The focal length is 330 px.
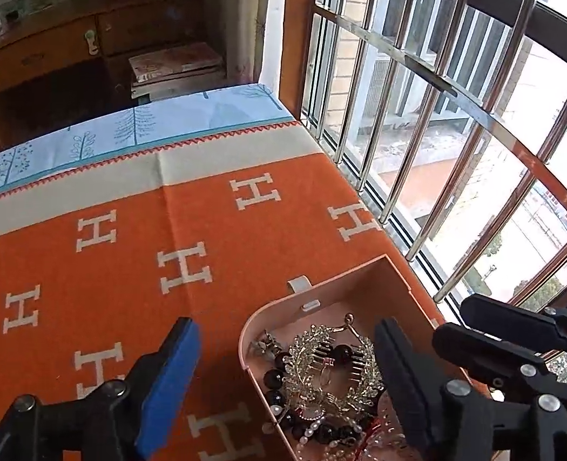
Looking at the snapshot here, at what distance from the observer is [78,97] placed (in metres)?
0.97

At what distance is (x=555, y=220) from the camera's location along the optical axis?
365 millimetres

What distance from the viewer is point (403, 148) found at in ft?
2.36

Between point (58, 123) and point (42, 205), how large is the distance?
1.03 metres

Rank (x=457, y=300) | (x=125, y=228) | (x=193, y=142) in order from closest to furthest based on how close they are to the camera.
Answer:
1. (x=125, y=228)
2. (x=193, y=142)
3. (x=457, y=300)

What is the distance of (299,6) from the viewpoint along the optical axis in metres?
0.77

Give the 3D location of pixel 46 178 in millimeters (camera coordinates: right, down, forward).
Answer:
(-309, -68, 349)

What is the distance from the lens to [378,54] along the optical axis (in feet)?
2.16

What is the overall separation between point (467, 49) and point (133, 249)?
0.57m

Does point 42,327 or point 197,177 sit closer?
point 42,327

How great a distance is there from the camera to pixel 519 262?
455 millimetres

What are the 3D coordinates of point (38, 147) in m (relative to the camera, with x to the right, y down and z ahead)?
(-0.377, -0.126, 0.395)

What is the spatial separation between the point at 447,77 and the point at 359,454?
1.872 ft

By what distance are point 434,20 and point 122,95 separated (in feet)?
3.32

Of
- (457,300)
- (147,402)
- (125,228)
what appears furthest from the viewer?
(457,300)

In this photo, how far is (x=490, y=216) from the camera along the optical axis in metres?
0.51

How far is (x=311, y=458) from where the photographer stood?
190mm

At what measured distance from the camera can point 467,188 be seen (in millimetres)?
534

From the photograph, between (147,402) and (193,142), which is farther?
(193,142)

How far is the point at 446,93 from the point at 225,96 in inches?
14.75

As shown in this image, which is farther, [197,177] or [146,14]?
[146,14]

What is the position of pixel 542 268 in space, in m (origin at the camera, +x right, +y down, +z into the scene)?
(0.410, 0.061, 0.406)

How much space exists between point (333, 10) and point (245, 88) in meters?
0.43
